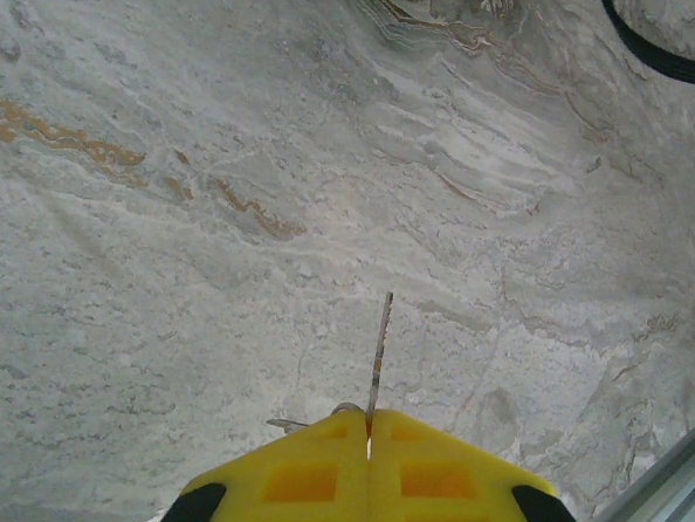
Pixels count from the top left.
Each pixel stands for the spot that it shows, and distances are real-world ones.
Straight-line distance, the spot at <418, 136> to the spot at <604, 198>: 6.5 inches.
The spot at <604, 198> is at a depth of 11.4 inches.
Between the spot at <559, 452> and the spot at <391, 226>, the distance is 6.0 inches.
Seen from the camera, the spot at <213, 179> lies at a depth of 5.6 inches.
